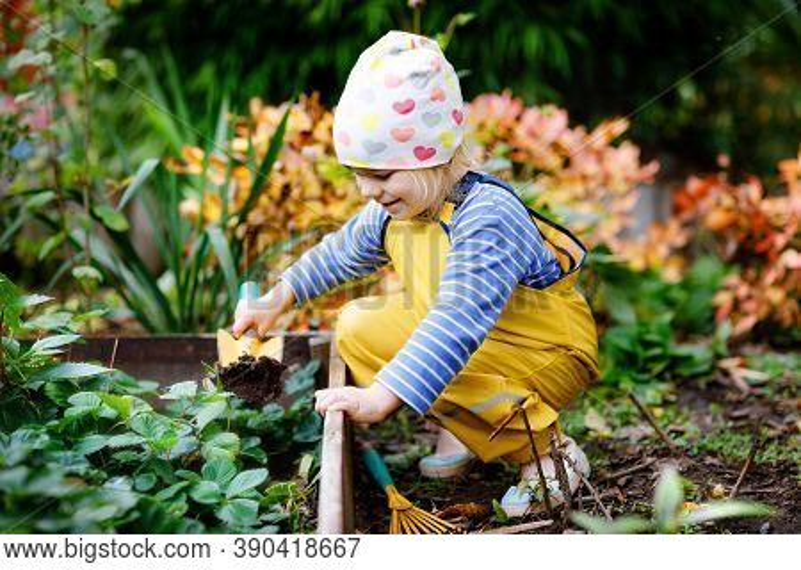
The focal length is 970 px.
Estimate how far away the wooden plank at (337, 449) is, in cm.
157.9
